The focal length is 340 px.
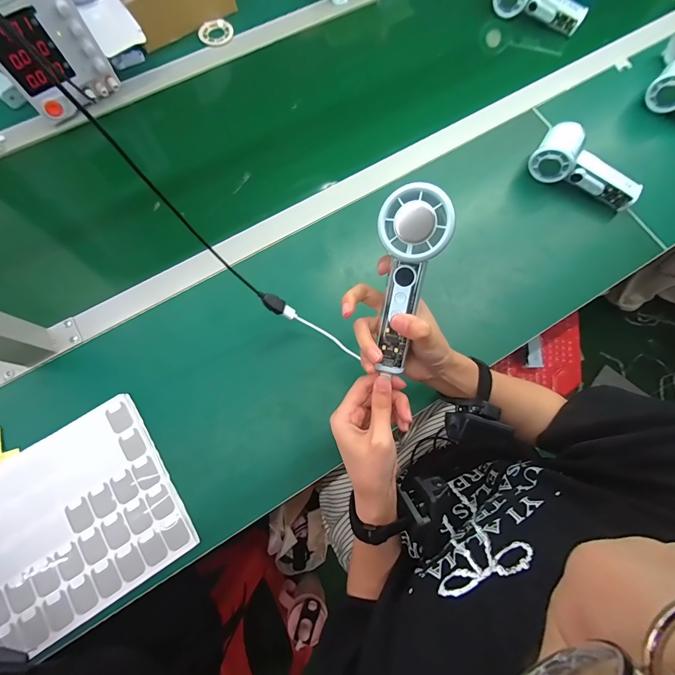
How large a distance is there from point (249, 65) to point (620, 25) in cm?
88.8

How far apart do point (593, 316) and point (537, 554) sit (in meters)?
1.299

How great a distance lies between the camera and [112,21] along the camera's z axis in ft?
1.825

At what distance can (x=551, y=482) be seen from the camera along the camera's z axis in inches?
11.83

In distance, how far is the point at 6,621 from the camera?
13.70 inches

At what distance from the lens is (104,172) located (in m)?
0.645

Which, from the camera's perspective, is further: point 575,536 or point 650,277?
point 650,277

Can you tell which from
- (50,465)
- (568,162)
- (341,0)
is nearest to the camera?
(50,465)

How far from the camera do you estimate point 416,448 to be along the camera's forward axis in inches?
21.37

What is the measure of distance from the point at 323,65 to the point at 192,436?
79.0 centimetres

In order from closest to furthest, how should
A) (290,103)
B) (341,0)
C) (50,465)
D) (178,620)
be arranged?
(50,465) → (178,620) → (341,0) → (290,103)

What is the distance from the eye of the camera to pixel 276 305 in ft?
1.317

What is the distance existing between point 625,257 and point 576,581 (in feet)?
1.569

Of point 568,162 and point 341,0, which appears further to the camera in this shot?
point 341,0

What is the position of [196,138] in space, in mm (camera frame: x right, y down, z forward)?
(-316, -446, 762)

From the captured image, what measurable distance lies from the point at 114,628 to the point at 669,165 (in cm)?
122.3

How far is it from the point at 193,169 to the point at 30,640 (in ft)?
2.731

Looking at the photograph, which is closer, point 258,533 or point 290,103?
point 290,103

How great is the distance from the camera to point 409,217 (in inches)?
10.17

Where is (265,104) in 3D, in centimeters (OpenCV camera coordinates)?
(-16.4, -52.9, 77.0)

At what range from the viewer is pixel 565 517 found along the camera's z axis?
0.840 ft

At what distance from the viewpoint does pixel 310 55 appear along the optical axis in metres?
0.717

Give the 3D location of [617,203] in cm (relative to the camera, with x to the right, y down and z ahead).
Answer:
(40.9, -19.6, 49.5)
